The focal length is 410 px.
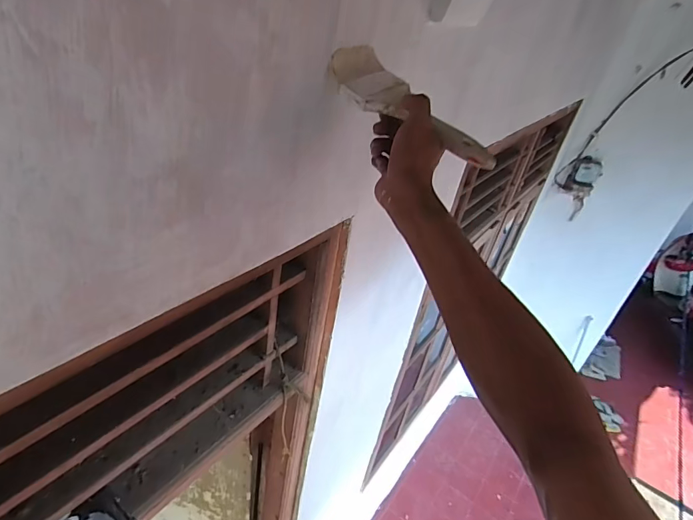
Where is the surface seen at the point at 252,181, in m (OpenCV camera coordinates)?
(-0.091, -0.076, 0.391)

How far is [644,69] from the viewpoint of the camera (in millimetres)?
2139

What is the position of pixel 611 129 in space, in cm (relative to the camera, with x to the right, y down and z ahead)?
(135.8, -67.5, 228.4)

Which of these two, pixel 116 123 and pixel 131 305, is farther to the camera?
pixel 131 305

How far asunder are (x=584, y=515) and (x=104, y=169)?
369mm

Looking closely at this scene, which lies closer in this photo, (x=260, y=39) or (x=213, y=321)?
(x=260, y=39)

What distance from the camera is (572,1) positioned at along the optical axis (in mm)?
1173

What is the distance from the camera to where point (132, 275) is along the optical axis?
0.326 metres

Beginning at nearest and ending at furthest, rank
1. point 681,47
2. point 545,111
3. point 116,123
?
point 116,123 < point 545,111 < point 681,47

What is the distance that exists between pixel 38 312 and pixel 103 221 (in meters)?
0.078

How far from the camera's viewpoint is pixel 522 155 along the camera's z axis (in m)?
1.506

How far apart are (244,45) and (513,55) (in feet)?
2.525

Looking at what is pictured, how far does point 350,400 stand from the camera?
259.9cm

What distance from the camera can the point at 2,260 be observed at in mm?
238

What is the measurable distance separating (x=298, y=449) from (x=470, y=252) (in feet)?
2.398

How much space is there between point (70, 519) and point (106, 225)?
1.397 ft

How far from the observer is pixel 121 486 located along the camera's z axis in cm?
52.7

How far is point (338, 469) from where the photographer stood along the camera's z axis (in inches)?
97.46

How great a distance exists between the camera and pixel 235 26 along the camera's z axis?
0.305 meters

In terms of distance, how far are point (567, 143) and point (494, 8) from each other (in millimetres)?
1888

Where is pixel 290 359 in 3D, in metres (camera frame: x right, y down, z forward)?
(-0.104, 0.181, 0.744)

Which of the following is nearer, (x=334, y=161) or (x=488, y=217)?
(x=334, y=161)

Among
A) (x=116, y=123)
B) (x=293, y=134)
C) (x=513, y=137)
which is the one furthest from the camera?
(x=513, y=137)
